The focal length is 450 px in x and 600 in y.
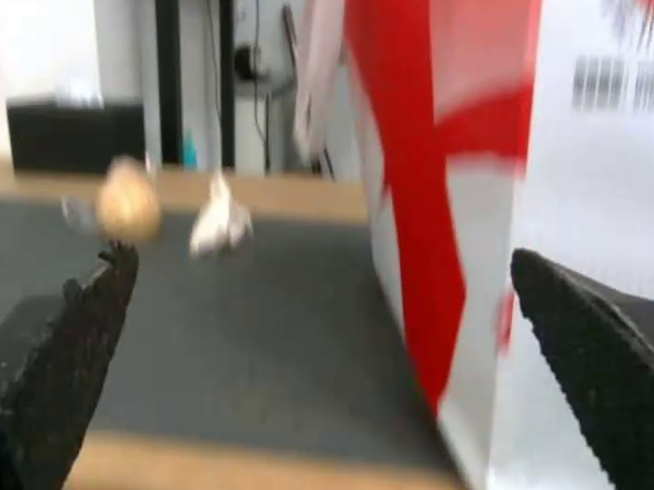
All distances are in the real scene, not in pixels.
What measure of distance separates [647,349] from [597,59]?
15.2cm

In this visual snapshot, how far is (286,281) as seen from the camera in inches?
18.58

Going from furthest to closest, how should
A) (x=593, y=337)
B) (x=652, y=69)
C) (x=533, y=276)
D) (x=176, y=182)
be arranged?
1. (x=176, y=182)
2. (x=652, y=69)
3. (x=533, y=276)
4. (x=593, y=337)

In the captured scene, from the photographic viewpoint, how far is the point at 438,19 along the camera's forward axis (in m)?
0.233

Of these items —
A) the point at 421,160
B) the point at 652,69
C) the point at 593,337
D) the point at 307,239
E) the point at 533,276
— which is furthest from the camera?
the point at 307,239

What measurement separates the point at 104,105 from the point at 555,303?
0.823m

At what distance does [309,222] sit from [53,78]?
0.610 metres

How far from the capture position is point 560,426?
241 mm

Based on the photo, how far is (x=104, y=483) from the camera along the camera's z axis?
25.2cm

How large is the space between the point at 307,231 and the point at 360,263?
0.108 m

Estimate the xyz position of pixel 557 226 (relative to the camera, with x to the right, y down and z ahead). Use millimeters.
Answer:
(107, -6, 219)

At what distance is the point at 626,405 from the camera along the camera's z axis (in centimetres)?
8.9

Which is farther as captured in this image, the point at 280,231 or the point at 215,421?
the point at 280,231

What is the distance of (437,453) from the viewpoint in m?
0.289

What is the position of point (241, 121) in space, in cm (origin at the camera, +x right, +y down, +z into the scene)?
(-36.3, -39.5, 190.2)

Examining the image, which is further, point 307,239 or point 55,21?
point 55,21

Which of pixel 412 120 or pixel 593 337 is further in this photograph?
pixel 412 120

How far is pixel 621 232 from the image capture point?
0.223 meters

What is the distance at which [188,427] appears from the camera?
288mm

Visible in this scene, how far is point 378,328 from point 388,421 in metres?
0.104

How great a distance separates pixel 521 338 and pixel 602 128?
80 mm

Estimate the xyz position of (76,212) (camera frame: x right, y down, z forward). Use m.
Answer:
(-0.326, -0.033, 0.563)

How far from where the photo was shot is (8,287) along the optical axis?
415mm
